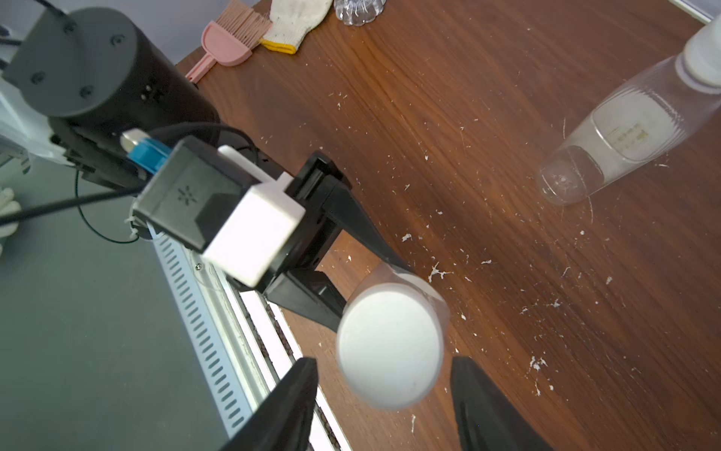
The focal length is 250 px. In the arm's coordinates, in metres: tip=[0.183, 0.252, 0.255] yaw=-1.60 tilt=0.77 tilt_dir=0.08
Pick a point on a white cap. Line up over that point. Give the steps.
White cap: at (389, 342)
Spot straight below the gripper: (374, 371)
Error right in the picture ≈ 0.007 m
Error up in the picture ≈ 0.010 m
Picture right, in the arm's axes = (cos(yaw), sin(yaw)) = (cos(-1.60), sin(-1.60)) = (-0.029, -1.000)
Picture up, in the arm's axes = (-sin(yaw), cos(yaw)) = (1.000, -0.029)
Move = error right × picture right + error up × picture up = 0.007 × (-0.029, -1.000) + 0.010 × (1.000, -0.029) = (0.010, -0.007) m
New position = tip + move = (0.183, 0.252) + (0.010, -0.007) = (0.193, 0.245) m
Length of the move = √(0.010² + (-0.007)²) = 0.012 m
Lined up already (within 0.02 m)? 0.012 < 0.02, so yes
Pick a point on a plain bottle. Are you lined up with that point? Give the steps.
Plain bottle: at (662, 105)
Spot straight below the gripper: (374, 371)
Error right in the picture ≈ 0.199 m
Error up in the picture ≈ 0.152 m
Picture right, in the arm's axes = (cos(yaw), sin(yaw)) = (cos(-1.60), sin(-1.60)) = (-0.029, -1.000)
Picture up, in the arm's axes = (-sin(yaw), cos(yaw)) = (1.000, -0.029)
Move = error right × picture right + error up × picture up = 0.199 × (-0.029, -1.000) + 0.152 × (1.000, -0.029) = (0.146, -0.203) m
New position = tip + move = (0.183, 0.252) + (0.146, -0.203) = (0.329, 0.049) m
Length of the move = √(0.146² + (-0.203)²) = 0.250 m
Lined up (within 0.02 m)? 0.250 ≥ 0.02, so no
